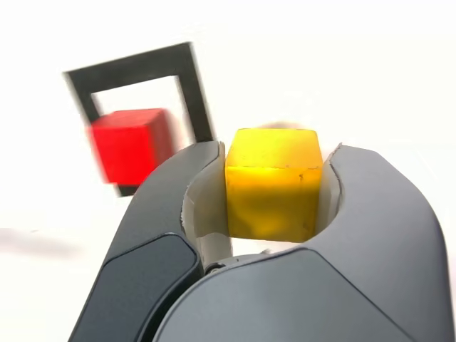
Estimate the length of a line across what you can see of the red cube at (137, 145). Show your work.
True size ≈ 5.0 cm
Opposite edges: (98, 153), (171, 140)
Size in the image = sqrt((171 - 98)^2 + (153 - 140)^2) = 74 px
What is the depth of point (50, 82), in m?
0.197
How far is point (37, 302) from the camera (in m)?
0.323
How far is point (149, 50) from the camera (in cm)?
18.0
